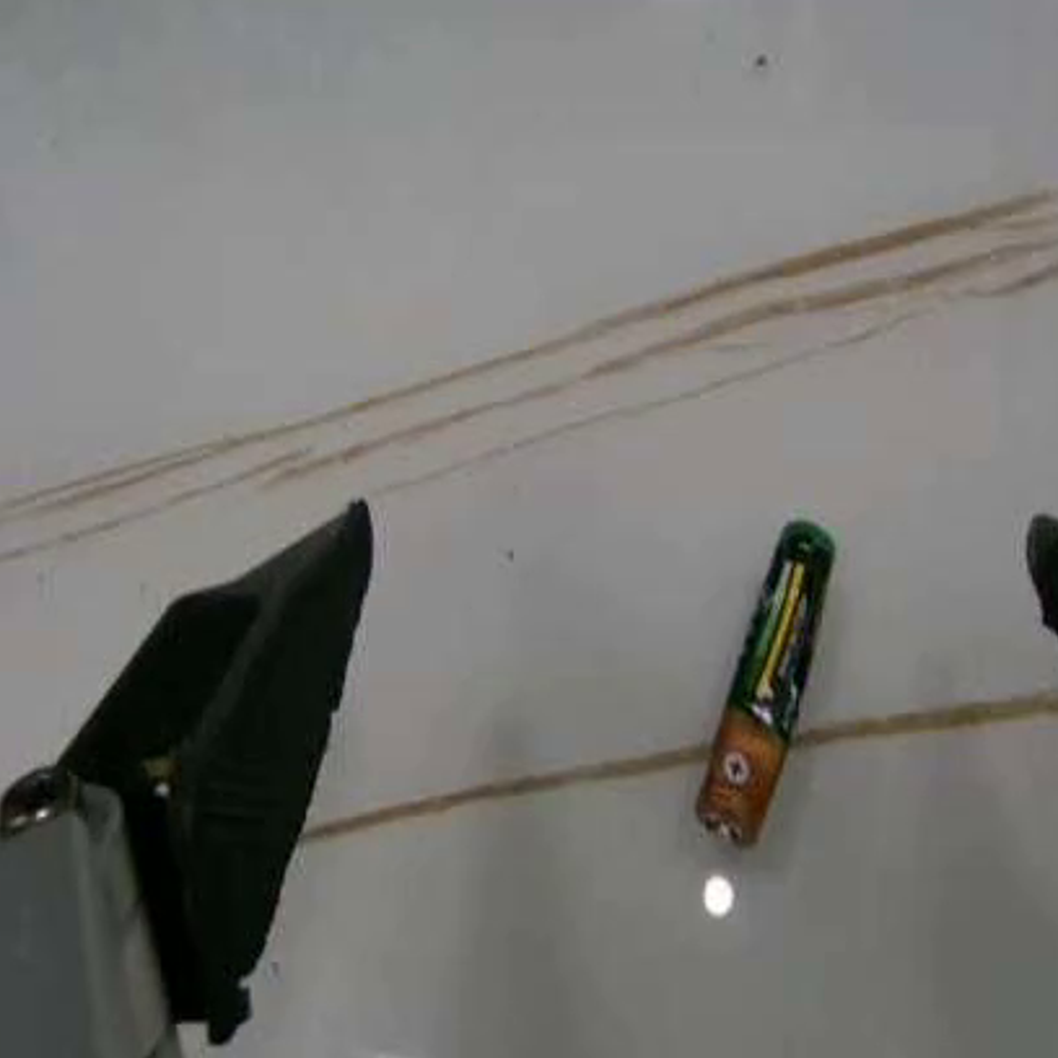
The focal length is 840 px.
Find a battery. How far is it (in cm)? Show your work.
Position in the image: (771, 675)
Edges: (734, 671), (803, 692)
Span in the image = √((803 − 734)² + (692 − 671)²) = 72 px
Physical span ≈ 1.1 cm
Distance from the camera = focal length × physical span ÷ span in the image = 840 × 1.1 ÷ 72 = 12.8 cm
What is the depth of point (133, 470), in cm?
19.3
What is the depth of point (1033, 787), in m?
0.129
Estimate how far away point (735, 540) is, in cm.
15.8
